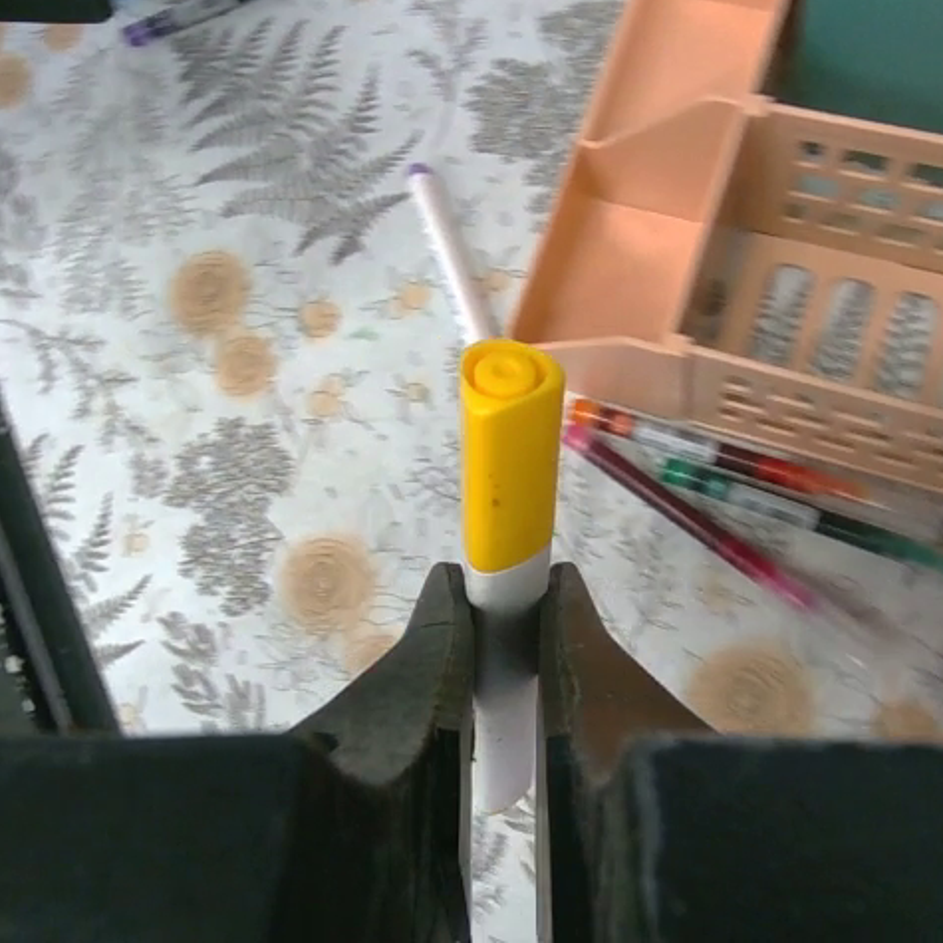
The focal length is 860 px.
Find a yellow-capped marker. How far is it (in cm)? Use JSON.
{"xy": [513, 376], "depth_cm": 9.6}
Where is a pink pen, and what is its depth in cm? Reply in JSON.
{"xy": [729, 546], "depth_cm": 31.9}
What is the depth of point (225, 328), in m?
0.385
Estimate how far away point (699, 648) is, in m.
0.321
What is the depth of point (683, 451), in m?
0.327
